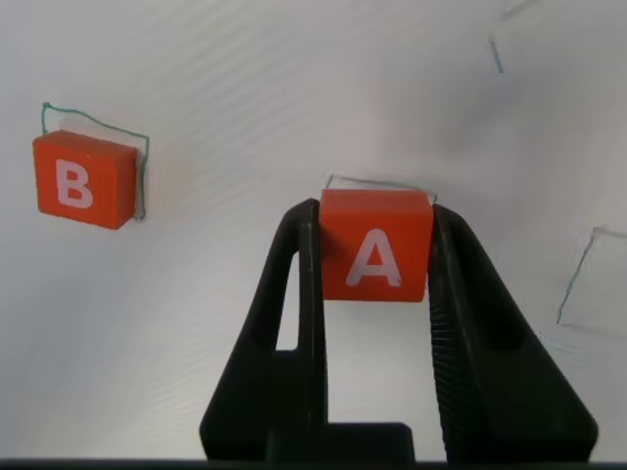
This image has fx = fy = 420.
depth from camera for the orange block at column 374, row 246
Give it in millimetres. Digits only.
113
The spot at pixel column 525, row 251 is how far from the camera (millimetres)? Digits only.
167
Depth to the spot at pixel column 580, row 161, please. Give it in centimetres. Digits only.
15
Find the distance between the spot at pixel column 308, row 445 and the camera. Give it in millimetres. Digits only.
60
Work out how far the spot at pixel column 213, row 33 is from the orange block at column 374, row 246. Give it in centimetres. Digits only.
9
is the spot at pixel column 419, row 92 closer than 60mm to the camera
nope
